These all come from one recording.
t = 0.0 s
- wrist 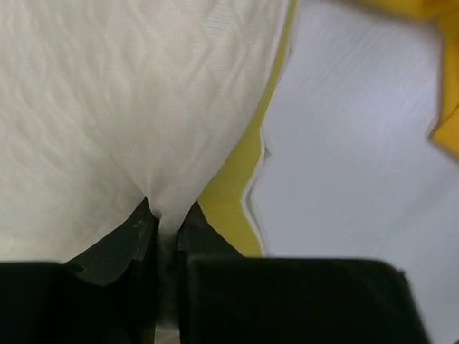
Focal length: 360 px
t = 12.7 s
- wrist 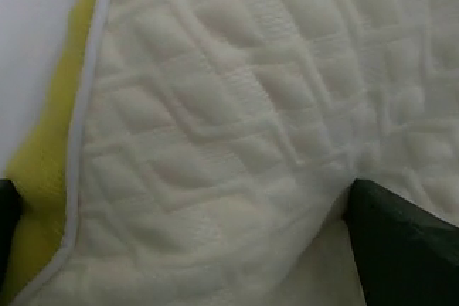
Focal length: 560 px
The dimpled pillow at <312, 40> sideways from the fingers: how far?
right 3.1 centimetres
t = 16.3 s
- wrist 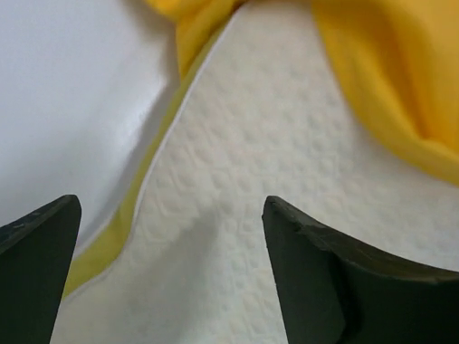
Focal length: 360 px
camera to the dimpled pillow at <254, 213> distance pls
20.3 centimetres
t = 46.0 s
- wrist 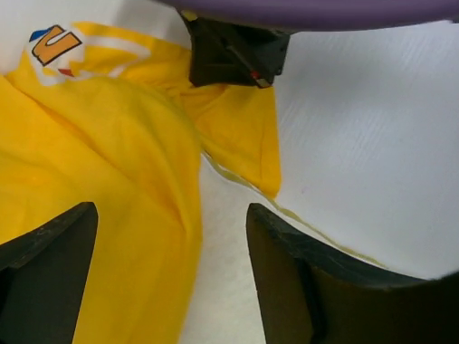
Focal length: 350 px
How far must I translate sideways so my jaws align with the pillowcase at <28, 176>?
left 13.6 centimetres
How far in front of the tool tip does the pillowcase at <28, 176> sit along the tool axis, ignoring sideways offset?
10.7 centimetres
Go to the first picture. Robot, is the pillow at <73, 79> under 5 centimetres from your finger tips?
no
